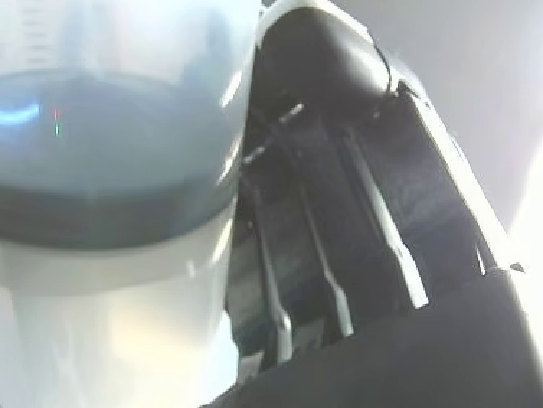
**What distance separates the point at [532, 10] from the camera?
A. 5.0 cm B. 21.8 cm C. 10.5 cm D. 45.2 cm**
D. 45.2 cm

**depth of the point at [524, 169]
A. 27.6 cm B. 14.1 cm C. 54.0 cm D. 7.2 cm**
C. 54.0 cm

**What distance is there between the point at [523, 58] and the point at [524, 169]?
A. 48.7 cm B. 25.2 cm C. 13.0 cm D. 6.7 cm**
C. 13.0 cm

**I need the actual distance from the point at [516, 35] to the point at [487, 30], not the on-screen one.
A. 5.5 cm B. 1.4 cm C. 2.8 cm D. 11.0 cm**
C. 2.8 cm

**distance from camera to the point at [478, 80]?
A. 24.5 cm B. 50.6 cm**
B. 50.6 cm

